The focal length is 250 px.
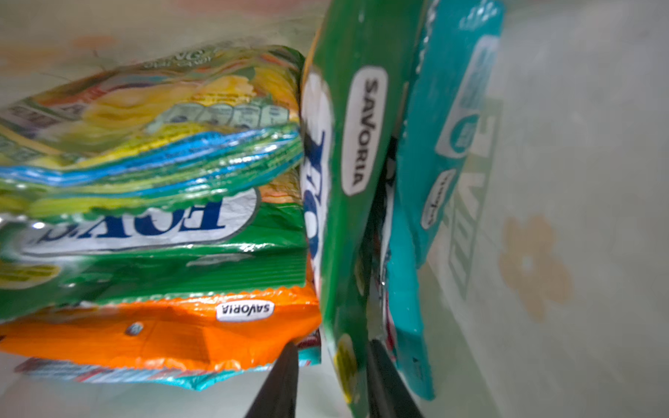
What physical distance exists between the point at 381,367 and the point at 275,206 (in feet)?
0.216

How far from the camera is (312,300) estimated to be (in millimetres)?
97

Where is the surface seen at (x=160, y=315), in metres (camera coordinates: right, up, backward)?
(-0.065, -0.037, -0.092)

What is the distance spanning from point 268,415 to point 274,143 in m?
0.067

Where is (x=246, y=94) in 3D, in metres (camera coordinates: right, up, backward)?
(-0.030, 0.036, -0.083)

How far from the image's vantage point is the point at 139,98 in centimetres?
9.9

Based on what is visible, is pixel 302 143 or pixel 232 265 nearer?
pixel 302 143

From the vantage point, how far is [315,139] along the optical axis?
64 millimetres

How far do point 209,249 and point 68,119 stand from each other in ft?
0.225

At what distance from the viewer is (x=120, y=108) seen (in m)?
0.096

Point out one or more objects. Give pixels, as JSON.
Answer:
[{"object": "bag", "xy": [597, 145]}, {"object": "green packet", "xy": [347, 145]}]

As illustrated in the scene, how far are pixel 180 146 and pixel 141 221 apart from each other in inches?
1.66

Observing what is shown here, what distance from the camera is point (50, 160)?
0.245 ft

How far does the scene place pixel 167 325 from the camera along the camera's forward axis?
9.1cm

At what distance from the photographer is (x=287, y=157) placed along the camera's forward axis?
0.073 metres

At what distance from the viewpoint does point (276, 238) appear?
0.096m
